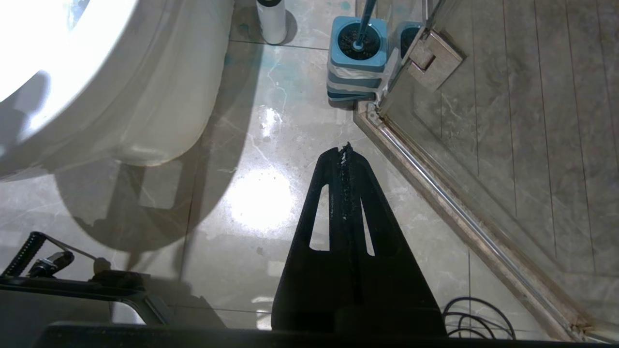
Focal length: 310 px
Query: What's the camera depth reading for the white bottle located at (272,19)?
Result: approximately 64.9 cm
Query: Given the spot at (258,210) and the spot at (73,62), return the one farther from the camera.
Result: the spot at (258,210)
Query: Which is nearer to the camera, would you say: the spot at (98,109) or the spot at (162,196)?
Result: the spot at (98,109)
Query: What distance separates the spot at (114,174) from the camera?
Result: approximately 65.0 cm
